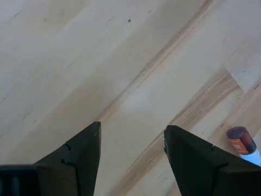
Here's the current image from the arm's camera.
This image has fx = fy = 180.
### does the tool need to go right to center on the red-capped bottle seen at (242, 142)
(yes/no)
Yes.

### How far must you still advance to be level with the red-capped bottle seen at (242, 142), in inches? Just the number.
2.1

